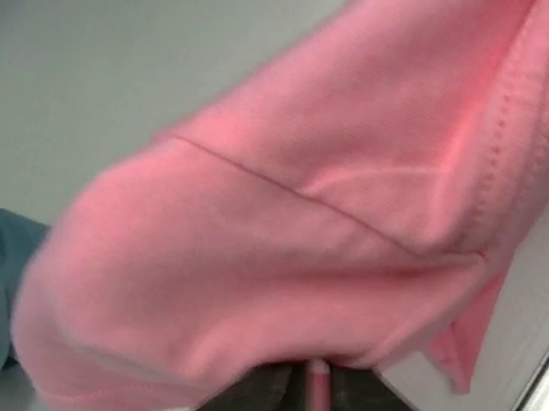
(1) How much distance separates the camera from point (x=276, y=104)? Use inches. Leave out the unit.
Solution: 4.0
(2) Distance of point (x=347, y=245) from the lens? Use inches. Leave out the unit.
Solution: 4.2
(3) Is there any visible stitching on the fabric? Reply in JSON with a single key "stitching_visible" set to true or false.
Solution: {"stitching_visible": true}
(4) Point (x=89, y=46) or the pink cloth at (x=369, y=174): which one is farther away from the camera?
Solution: point (x=89, y=46)
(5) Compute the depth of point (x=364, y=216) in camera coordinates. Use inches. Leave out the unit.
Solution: 4.1
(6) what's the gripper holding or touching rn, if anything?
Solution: pink fabric
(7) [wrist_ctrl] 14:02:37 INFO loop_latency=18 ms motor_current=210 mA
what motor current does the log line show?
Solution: 210 mA
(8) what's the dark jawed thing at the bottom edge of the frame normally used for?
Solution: gripping and picking things up
